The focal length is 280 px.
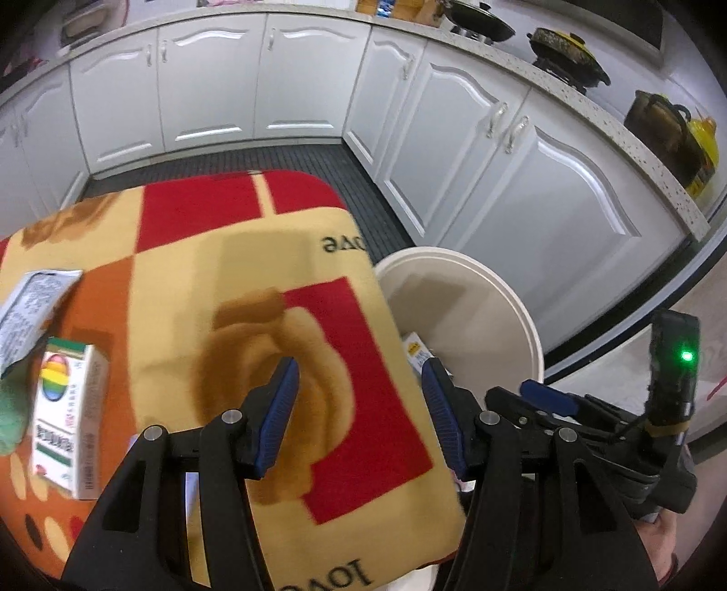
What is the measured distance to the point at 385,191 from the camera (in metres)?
1.056

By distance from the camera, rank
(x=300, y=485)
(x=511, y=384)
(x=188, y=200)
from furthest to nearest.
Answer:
(x=511, y=384), (x=188, y=200), (x=300, y=485)

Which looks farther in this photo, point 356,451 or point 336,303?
point 336,303

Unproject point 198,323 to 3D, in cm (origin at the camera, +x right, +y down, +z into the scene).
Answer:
(-11.4, 1.8, 17.3)

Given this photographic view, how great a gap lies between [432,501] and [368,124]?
129.2cm

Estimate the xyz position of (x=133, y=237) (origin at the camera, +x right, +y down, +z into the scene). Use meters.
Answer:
(-0.210, -0.055, 0.192)

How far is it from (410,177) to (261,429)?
970 mm

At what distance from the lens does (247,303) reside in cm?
19.2

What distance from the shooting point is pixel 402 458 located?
15.7 cm

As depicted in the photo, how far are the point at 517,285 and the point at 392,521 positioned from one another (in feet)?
2.027

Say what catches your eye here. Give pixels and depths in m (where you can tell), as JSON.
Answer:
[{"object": "bin", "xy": [452, 257], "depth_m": 0.380}, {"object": "blanket-covered table", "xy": [204, 272], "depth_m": 0.195}, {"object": "rainbow-printed box", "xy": [68, 409]}, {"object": "silver wrapper", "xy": [32, 304]}]

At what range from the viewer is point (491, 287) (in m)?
0.387

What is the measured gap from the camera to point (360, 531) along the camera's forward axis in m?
0.125

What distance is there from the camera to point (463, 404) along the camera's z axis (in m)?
0.086

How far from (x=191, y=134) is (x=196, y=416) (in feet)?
4.482

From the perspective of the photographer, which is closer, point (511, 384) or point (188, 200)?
point (188, 200)

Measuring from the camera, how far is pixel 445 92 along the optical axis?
2.079 feet

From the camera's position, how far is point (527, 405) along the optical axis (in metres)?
0.155
